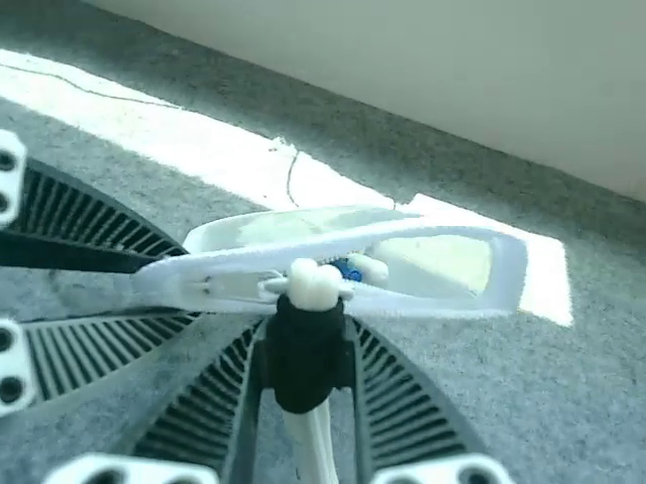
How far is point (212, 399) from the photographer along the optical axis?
8.9cm

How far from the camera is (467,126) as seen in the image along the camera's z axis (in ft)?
1.57

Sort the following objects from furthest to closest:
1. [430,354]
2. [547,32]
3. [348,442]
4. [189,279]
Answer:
[547,32] > [430,354] > [348,442] > [189,279]

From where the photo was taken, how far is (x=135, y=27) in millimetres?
500

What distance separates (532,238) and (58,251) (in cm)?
36.9

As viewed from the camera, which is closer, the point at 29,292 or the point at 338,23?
the point at 29,292

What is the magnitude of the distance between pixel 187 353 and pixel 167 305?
0.13m

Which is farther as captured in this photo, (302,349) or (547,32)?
(547,32)

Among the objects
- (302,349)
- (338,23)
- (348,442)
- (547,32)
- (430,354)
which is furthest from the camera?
(338,23)

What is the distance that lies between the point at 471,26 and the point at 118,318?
0.41m

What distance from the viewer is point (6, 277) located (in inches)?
10.71

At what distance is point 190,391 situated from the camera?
8.9 centimetres

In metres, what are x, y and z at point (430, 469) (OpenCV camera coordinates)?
(0.016, 0.037, 0.074)

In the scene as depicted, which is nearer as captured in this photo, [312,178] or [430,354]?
[430,354]

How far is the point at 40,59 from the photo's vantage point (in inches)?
16.75

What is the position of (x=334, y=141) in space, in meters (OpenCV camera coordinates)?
(0.000, -0.096, 0.433)

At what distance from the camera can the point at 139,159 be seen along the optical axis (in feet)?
1.19

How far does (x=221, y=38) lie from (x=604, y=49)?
1.228 ft

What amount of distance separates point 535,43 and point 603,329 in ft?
0.83

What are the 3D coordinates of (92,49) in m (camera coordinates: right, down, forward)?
(-0.241, -0.192, 0.454)

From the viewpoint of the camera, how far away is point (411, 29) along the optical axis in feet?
1.42

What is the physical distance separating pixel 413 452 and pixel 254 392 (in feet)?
0.13

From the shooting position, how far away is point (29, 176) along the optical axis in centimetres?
11.6
